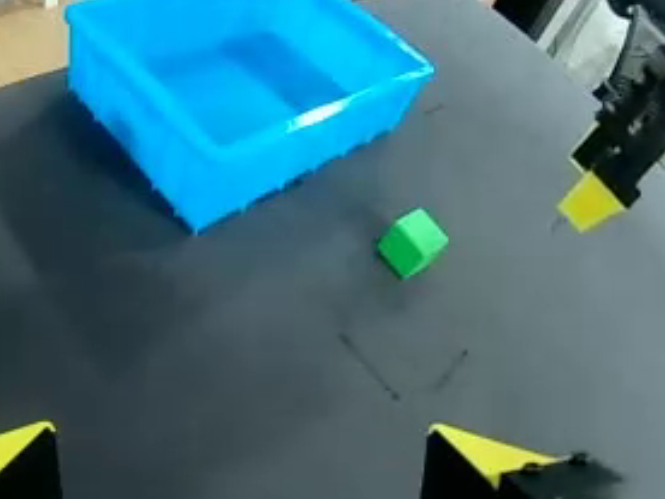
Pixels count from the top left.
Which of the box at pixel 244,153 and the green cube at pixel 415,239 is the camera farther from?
green cube
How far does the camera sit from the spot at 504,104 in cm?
55.5
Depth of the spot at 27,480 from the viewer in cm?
7.8
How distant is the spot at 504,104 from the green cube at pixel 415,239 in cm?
32.4
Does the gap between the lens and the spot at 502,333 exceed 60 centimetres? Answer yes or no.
no
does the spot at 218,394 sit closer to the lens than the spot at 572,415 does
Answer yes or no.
yes
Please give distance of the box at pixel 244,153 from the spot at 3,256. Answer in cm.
14.5
